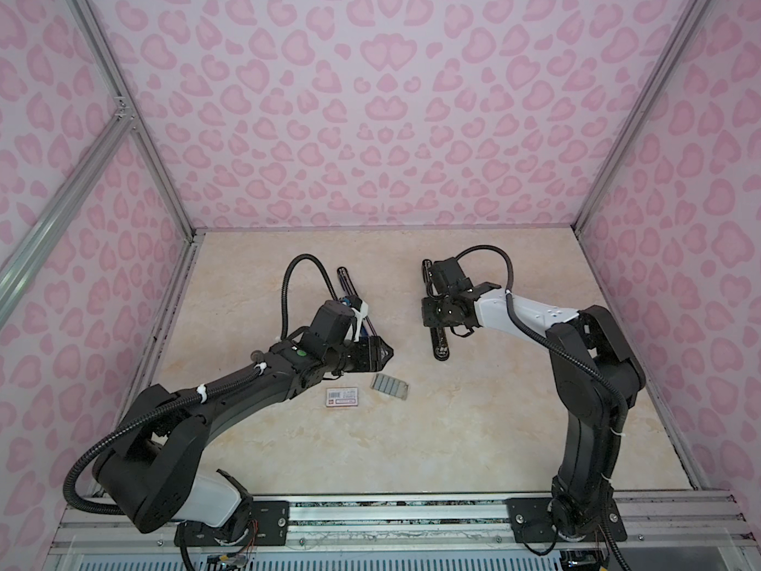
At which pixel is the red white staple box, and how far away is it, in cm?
(335, 397), 88.8 cm
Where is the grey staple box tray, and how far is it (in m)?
(390, 385), 0.918 m
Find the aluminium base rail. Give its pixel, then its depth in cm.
(302, 532), 74.4 cm
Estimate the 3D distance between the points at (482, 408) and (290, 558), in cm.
47.0
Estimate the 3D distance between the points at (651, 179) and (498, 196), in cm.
36.5
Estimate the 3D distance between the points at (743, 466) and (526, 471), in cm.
38.6
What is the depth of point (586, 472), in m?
0.607
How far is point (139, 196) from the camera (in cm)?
101.8
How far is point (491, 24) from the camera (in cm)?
84.8
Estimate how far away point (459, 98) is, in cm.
96.6
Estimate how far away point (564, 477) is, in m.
0.652
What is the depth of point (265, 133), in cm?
101.8
